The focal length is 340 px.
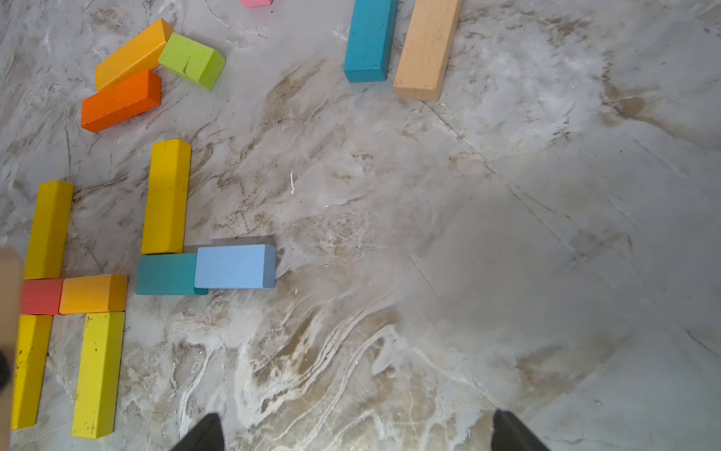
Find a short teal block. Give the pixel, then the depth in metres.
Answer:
(166, 273), 0.257 metres

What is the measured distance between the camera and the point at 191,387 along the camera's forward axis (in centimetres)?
24.7

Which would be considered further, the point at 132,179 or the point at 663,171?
the point at 132,179

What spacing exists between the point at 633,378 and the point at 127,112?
42.7cm

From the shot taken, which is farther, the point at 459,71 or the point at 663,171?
the point at 459,71

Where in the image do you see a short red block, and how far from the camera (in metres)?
[41,296], 0.301 metres

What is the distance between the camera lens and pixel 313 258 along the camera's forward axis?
23.7 centimetres

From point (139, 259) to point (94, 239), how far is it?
0.214ft

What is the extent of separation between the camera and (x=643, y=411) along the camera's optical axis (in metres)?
0.162

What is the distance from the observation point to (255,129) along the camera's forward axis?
0.279 m

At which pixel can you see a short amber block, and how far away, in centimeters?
(92,293), 28.0 centimeters

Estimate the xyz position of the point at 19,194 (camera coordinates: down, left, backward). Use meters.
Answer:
(-0.032, 0.378, -0.372)

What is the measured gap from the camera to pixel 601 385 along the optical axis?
0.556ft

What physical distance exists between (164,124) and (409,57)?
23.2 cm

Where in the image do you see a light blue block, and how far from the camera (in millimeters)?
[235,266], 239 millimeters

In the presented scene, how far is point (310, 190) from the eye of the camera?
0.249 m

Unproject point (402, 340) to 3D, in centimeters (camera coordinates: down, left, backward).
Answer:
(6.6, -2.6, -20.6)

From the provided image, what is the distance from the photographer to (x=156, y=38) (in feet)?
1.055

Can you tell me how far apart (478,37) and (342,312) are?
0.195 metres

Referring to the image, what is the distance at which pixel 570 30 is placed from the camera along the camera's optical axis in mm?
213
